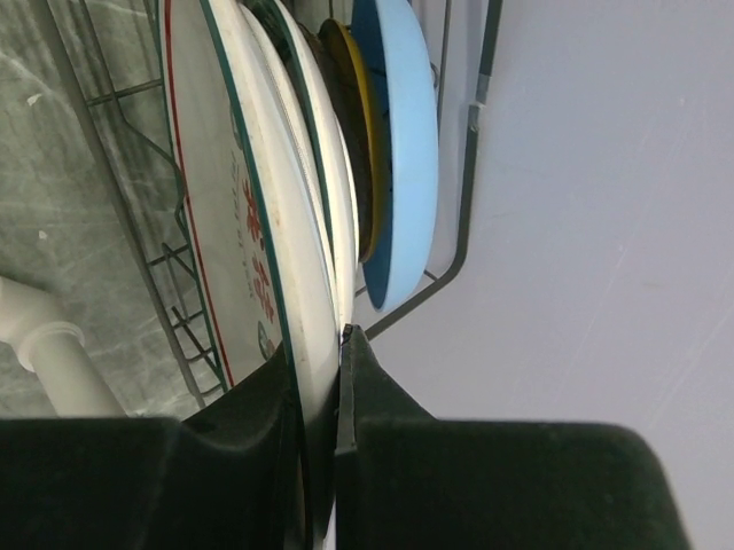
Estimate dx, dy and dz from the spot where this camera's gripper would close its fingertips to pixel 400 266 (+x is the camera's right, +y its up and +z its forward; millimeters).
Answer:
(28, 22, 106)

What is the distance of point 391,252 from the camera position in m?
0.248

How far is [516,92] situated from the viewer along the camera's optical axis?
1.130ft

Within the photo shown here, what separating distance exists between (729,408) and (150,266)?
39.0 cm

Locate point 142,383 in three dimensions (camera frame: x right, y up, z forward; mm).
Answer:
(-178, -86, 388)

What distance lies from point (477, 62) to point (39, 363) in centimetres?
32.7

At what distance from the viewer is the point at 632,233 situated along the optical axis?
1.073 feet

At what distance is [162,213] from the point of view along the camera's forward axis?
0.329m

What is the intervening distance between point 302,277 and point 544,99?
0.295 metres

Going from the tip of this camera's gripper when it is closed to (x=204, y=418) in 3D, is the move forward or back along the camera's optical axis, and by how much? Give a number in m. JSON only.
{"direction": "back", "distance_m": 0.072}

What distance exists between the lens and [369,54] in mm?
249

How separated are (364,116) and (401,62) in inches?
1.42

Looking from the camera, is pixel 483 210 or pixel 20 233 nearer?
pixel 20 233

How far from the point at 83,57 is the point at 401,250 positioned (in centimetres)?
19.5

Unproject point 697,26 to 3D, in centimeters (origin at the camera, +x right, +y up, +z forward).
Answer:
(17.3, 13.0, 26.4)

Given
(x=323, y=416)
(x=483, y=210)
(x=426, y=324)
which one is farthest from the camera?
(x=426, y=324)

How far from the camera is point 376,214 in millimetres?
266

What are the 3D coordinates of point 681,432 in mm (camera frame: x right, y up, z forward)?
(219, -110, 352)

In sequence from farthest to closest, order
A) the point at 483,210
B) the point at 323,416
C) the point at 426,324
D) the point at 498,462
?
the point at 426,324, the point at 483,210, the point at 323,416, the point at 498,462

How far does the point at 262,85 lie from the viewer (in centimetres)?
9.5

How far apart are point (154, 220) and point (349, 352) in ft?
0.846

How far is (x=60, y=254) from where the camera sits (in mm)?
293

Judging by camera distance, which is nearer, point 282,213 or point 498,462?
point 498,462

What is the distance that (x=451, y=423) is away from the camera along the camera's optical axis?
34 mm

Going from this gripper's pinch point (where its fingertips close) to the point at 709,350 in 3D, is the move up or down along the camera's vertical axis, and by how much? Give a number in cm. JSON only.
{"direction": "down", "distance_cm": 3.0}

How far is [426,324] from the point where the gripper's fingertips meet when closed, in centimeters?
35.4

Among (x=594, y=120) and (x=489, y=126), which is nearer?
(x=594, y=120)
